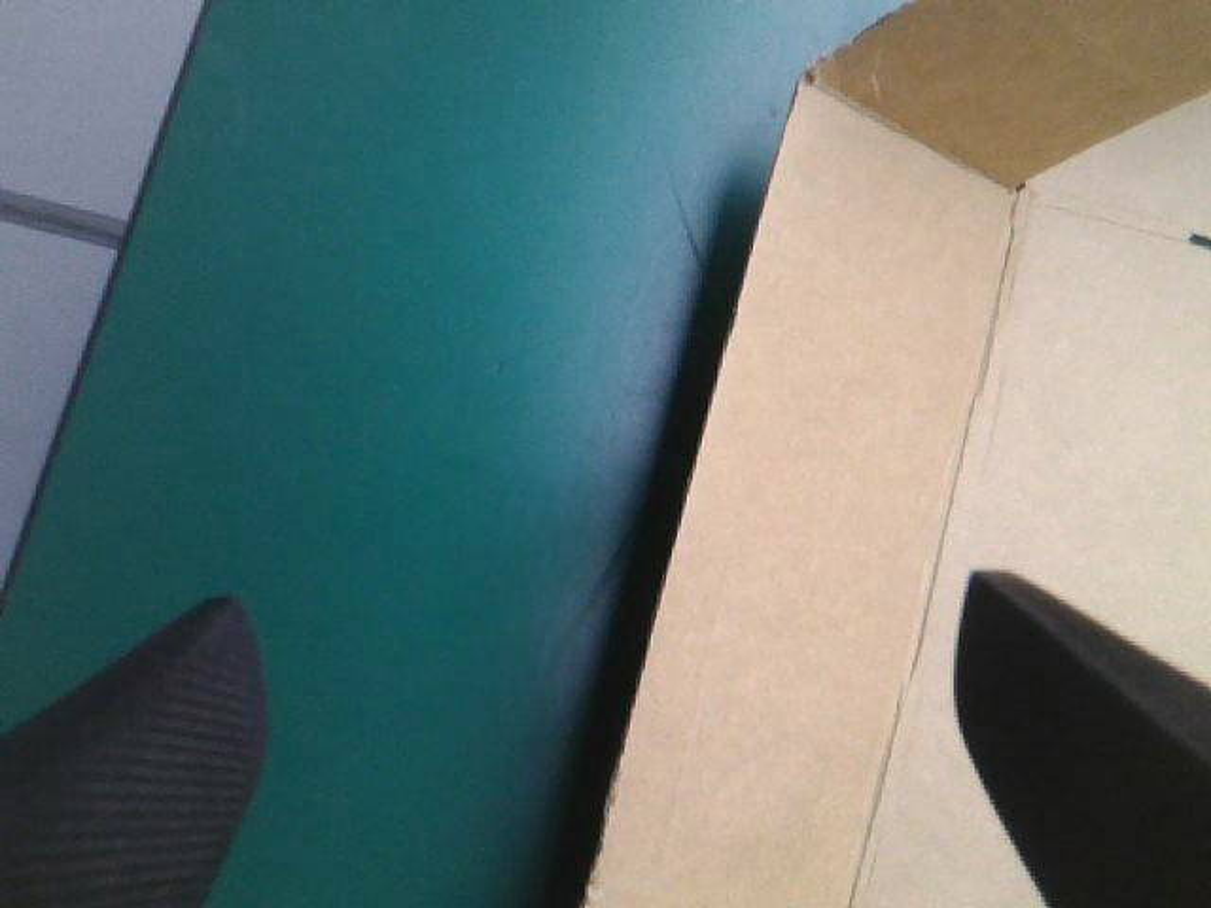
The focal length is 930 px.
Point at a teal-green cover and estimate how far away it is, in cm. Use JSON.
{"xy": [371, 398], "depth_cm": 29.3}
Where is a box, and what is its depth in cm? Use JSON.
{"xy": [965, 379], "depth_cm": 30.5}
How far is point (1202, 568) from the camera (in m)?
0.309
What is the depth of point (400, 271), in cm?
29.5
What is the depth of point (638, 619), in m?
0.296
